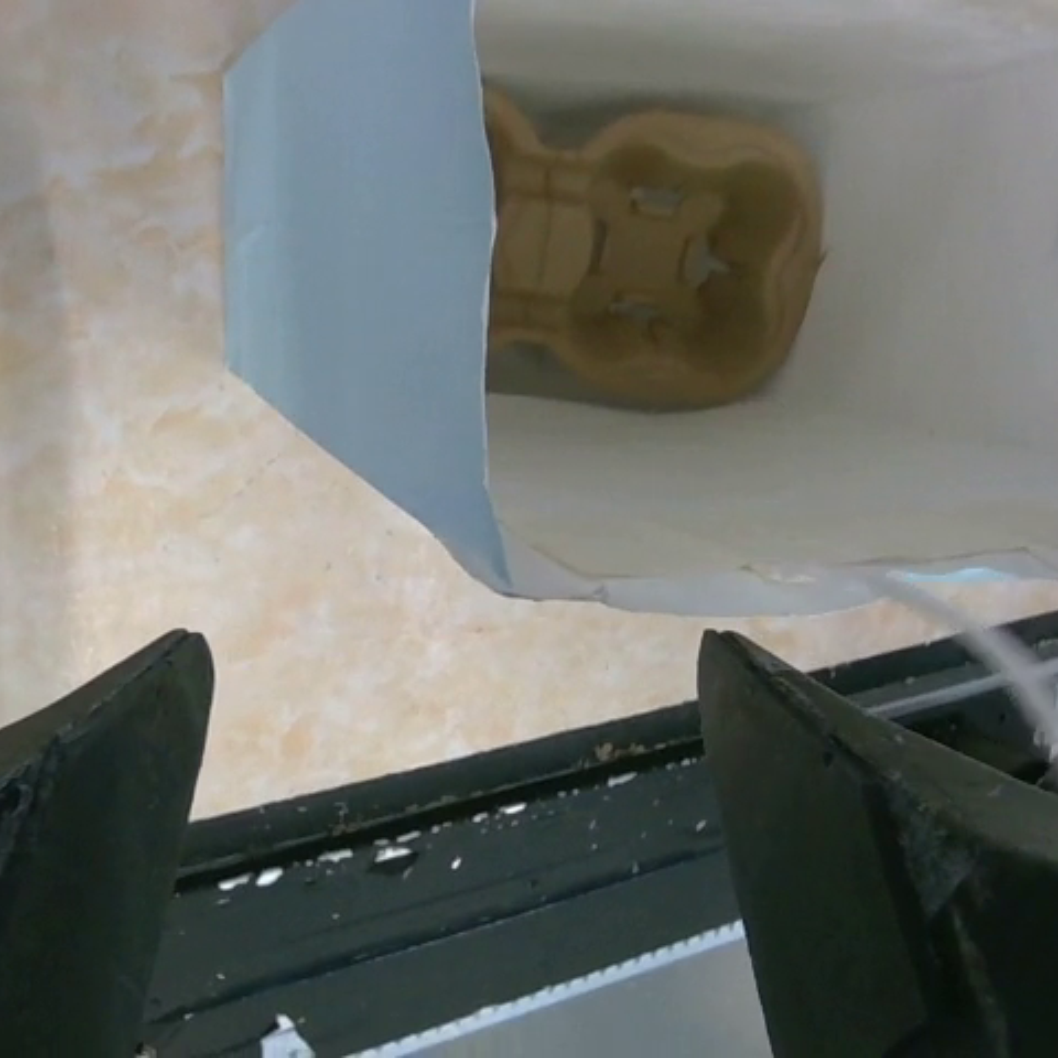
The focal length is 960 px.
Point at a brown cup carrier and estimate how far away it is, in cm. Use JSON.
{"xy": [649, 243], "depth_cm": 39.1}
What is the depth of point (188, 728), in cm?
13.6
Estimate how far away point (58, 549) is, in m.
0.374
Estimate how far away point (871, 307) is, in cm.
34.7
